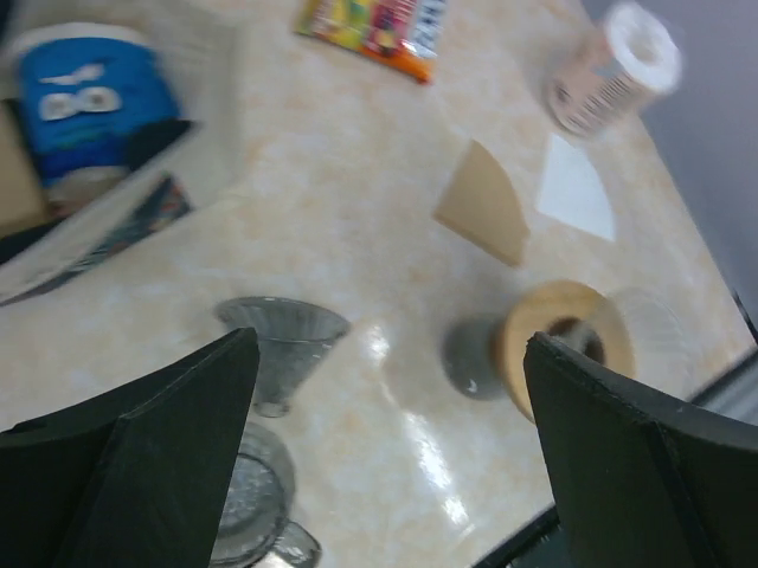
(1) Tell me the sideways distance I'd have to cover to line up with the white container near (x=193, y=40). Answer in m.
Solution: 0.096 m to the left
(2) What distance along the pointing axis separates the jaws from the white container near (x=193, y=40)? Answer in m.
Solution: 0.152 m
